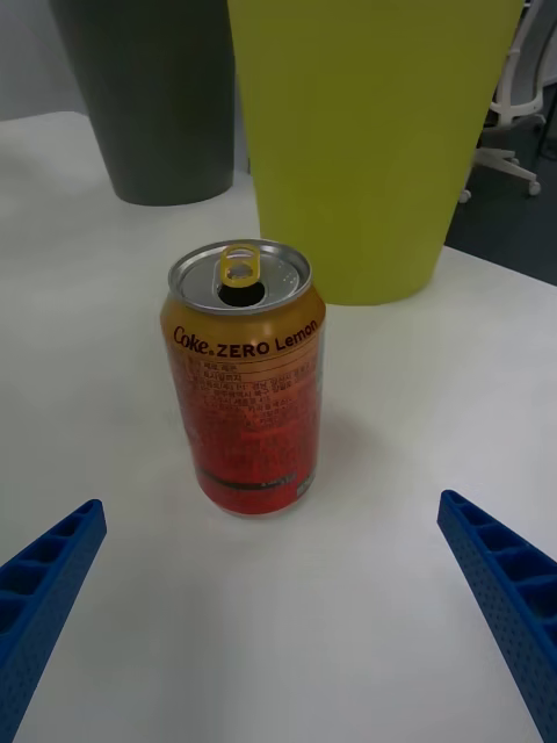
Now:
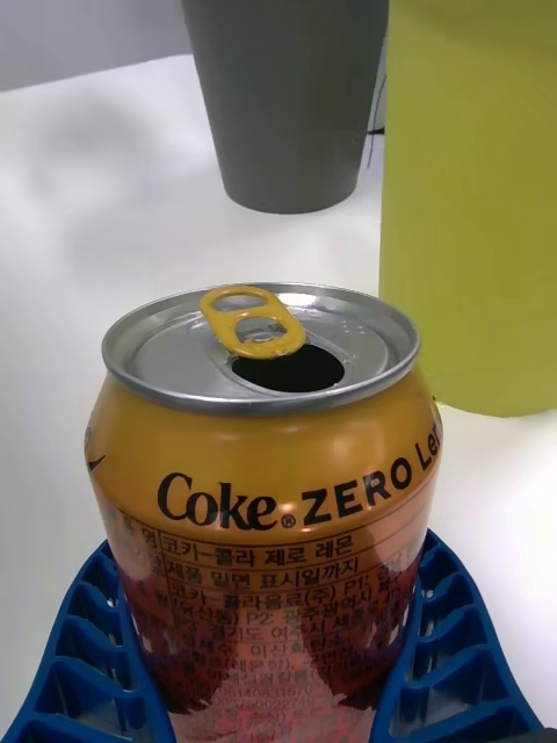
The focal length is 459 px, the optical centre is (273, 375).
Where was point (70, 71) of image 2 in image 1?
out of view
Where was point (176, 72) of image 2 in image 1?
[55, 124]
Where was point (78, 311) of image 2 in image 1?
out of view
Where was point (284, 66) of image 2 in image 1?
[153, 67]
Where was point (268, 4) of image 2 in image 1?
[132, 12]
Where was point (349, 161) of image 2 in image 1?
[222, 155]
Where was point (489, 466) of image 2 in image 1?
[372, 337]
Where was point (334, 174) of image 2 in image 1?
[211, 166]
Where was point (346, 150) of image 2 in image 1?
[217, 144]
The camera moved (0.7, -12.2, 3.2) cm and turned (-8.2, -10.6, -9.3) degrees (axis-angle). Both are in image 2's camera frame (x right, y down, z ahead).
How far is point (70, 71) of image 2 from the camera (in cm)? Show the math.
Match in image 1: out of view, so can't triangulate
Depth ≈ 87.8 cm
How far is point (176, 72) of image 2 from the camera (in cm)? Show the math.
Match in image 1: (55, 124)
Lens distortion: small
Without the rotation = (55, 124) rotated by (8.2, 10.6, 9.3) degrees = (185, 23)
Shift in y = 23 - 72 = -49 px
Pixels from centre = 23 - 375 = -352 px
Depth = (focal length × move down - pixels from centre × move ahead) / shift = (459 × (-12.2) - (-352) × 3.2) / (-49) = (-5599.8 - (-1126.4)) / (-49) = -4473.4 / (-49) = 91.3 cm
